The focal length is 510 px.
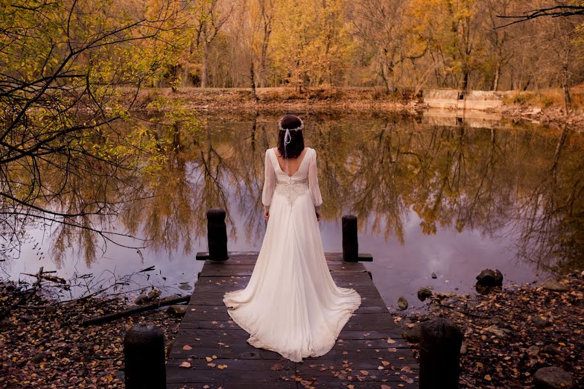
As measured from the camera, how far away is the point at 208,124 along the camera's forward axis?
33.8 metres

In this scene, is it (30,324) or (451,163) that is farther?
(451,163)

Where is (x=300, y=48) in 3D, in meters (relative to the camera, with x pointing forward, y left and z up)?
(48.84, -0.78, 14.07)

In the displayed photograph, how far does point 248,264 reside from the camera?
26.7 ft

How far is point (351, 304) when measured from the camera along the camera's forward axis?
6398 mm

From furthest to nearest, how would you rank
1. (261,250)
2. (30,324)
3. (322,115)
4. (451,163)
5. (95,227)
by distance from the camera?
(322,115)
(451,163)
(95,227)
(30,324)
(261,250)

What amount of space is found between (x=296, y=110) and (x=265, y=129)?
1501 centimetres

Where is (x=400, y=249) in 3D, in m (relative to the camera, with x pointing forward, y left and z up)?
(12.52, -2.69, -1.36)

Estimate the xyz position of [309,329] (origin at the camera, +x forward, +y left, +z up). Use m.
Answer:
(5.50, -0.19, -1.47)

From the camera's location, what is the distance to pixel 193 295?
683 centimetres

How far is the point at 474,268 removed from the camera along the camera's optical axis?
11.1m

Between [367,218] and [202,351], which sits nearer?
[202,351]

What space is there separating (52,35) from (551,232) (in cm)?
1235

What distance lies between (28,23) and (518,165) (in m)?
19.6

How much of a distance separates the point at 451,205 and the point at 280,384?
1294 cm

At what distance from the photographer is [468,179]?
1967cm

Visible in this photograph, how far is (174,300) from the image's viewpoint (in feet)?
28.7

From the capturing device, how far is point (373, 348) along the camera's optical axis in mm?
5402

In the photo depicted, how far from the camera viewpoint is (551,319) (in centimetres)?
802

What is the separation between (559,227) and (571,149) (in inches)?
460

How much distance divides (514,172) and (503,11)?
87.8ft

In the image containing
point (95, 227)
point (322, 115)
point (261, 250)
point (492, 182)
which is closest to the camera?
point (261, 250)
